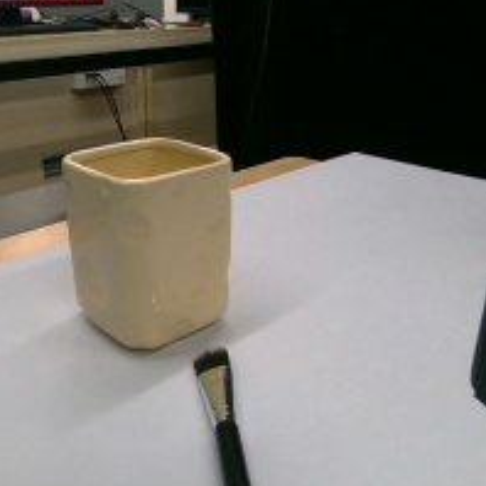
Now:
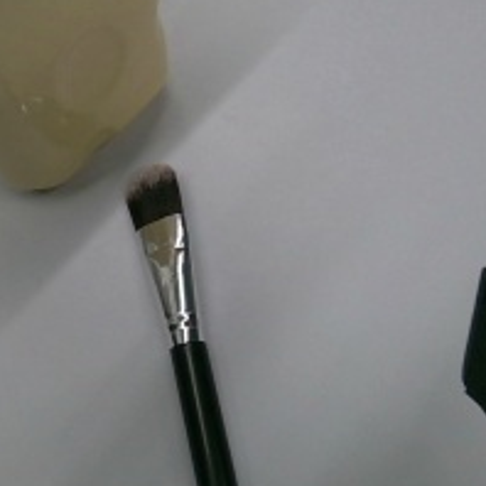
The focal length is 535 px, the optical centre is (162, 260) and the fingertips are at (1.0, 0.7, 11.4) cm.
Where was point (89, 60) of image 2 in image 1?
[191, 272]
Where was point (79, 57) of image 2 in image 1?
[187, 268]
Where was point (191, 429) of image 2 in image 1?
[226, 470]
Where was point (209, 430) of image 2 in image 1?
[240, 471]
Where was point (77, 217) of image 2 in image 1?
[159, 368]
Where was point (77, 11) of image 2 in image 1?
[193, 242]
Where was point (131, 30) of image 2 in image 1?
[214, 267]
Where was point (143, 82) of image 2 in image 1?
[213, 303]
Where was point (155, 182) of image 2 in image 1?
[214, 352]
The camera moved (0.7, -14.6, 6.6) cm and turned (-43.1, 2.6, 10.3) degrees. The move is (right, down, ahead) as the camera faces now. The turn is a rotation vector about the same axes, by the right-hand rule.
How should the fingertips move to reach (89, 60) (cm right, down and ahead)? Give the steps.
In image 1: (191, 272)
Lens distortion: small
With the camera's turn undone = (191, 272) rotated by (43.1, -2.6, -10.3) degrees = (127, -221)
Parallax in y = -221 - 60 = -281 px
Pixels from centre = -221 - 260 = -481 px
Depth = (focal length * move down - pixels from centre * move ahead) / parallax = (535 * (-14.6) - (-481) * 6.6) / (-281) = (-7811 - (-3174.6)) / (-281) = -4636.4 / (-281) = 16.5 cm
Right of the camera = (x - centre x) * depth / focal length = (89 - 162) * 16.5 / 535 = -2.3 cm
Down from the camera = (y - centre y) * depth / focal length = (60 - 260) * 16.5 / 535 = -6.2 cm
Offset = (right, down, depth) - fingertips = (-2.3, -6.2, 16.5) - (1.0, 0.7, 11.4) = (-3.3, -6.9, 5.1) cm
Between the fingers? no
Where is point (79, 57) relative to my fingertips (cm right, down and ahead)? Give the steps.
In image 1: (187, 268)
Lens distortion: small
With the camera's turn undone = (187, 268) rotated by (43.1, -2.6, -10.3) degrees = (121, -227)
Parallax in y = -227 - 57 = -284 px
Pixels from centre = -227 - 260 = -487 px
Depth = (focal length * move down - pixels from centre * move ahead) / parallax = (535 * (-14.6) - (-487) * 6.6) / (-284) = (-7811 - (-3214.2)) / (-284) = -4596.8 / (-284) = 16.2 cm
Right of the camera = (x - centre x) * depth / focal length = (79 - 162) * 16.2 / 535 = -2.5 cm
Down from the camera = (y - centre y) * depth / focal length = (57 - 260) * 16.2 / 535 = -6.1 cm
Offset = (right, down, depth) - fingertips = (-2.5, -6.1, 16.2) - (1.0, 0.7, 11.4) = (-3.5, -6.8, 4.8) cm
Between the fingers? no
